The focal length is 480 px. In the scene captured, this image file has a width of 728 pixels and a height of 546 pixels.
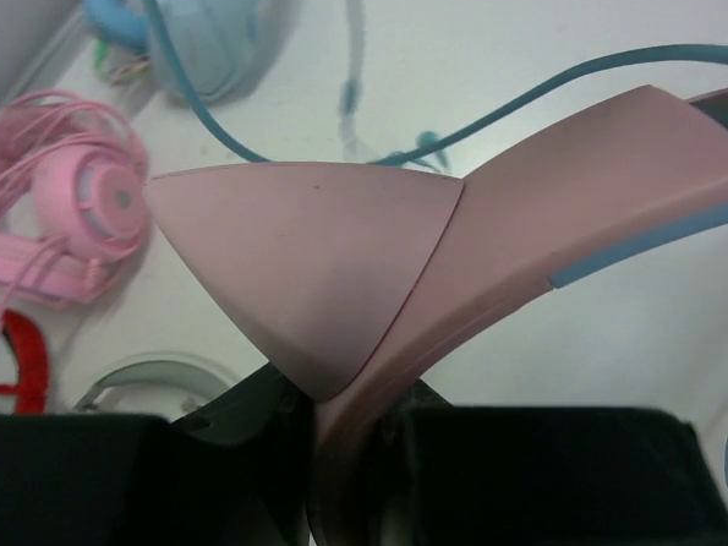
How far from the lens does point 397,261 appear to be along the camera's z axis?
8.3cm

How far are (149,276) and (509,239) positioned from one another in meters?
0.445

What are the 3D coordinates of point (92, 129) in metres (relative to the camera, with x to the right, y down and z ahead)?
(-0.239, -0.127, 0.417)

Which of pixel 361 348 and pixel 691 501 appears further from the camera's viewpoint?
pixel 361 348

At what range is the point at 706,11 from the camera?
0.442m

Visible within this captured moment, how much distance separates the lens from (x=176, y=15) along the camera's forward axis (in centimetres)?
38.2

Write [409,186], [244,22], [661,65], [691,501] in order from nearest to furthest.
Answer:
[691,501] → [409,186] → [244,22] → [661,65]

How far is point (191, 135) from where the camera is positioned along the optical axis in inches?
18.56

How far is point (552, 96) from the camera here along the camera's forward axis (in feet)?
1.456

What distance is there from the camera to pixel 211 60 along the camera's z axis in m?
0.414

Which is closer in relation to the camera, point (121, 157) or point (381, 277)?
point (381, 277)

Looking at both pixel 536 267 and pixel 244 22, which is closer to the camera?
pixel 536 267

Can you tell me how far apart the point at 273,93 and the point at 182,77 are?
8.5cm

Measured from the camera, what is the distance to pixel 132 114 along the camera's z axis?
48.1 cm

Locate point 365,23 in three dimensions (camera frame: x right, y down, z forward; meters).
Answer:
(0.001, -0.244, 0.471)

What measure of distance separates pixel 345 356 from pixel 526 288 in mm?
32

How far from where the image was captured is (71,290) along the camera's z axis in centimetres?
38.7

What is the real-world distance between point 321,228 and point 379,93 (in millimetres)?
405

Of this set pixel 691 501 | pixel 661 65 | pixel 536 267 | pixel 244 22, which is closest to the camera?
pixel 691 501

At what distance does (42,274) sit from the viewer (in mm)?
370

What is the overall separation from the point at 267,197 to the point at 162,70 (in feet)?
1.316

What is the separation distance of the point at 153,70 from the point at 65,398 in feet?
1.037

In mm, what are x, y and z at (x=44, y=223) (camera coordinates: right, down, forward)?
(-246, -38, 363)
